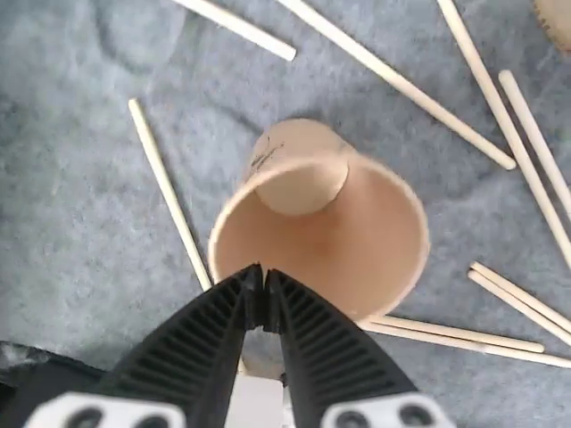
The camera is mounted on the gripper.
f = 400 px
Query: Would you say the spot at column 44, row 286 sits under 500mm away from the camera? Reply YES or NO.
Result: YES
Query: What is the distance between the camera and the spot at column 530, row 178?
Result: roughly 218mm
Query: Work out whether the spot at column 194, row 283 or the spot at column 132, row 391 is the more distant one.
Result: the spot at column 194, row 283
